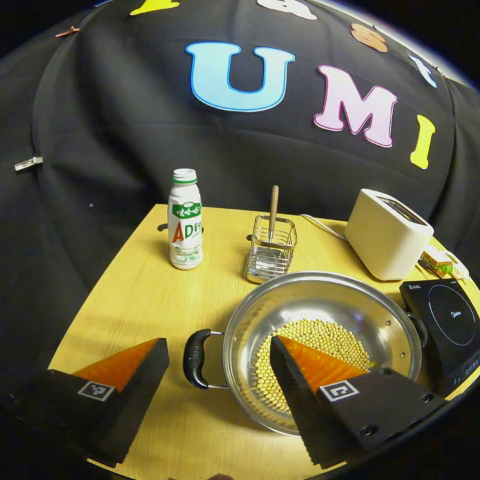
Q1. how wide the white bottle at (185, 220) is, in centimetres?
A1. 5.4 centimetres

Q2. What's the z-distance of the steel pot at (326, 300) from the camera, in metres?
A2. 0.300 metres

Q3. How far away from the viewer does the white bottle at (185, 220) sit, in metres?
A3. 0.336 metres

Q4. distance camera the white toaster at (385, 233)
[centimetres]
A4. 37.5 centimetres

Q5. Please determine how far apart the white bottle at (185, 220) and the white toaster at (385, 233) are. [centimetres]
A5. 41.9 centimetres

